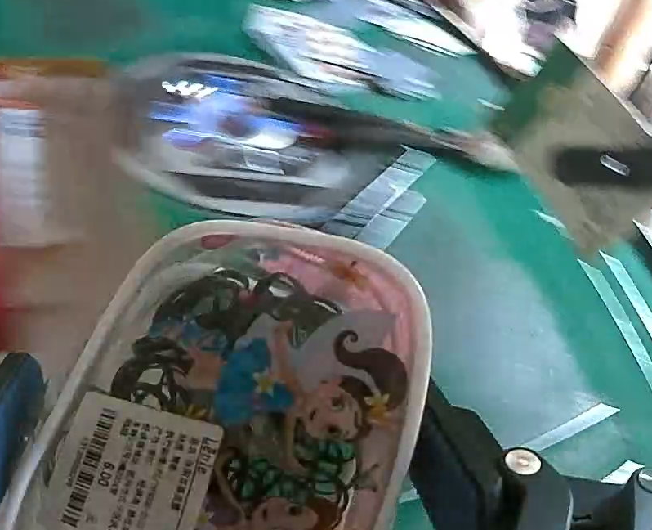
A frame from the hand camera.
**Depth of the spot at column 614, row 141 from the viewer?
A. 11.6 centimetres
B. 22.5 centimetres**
B. 22.5 centimetres

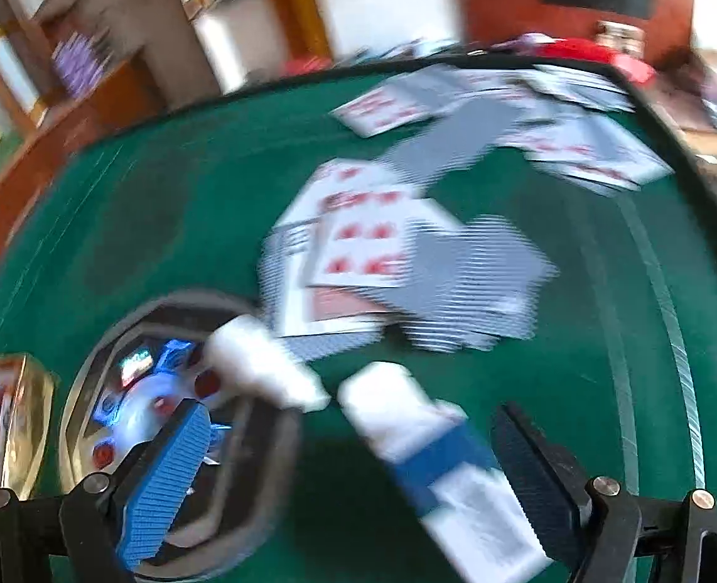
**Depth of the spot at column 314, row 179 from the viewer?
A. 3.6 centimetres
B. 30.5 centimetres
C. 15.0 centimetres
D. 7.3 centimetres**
B. 30.5 centimetres

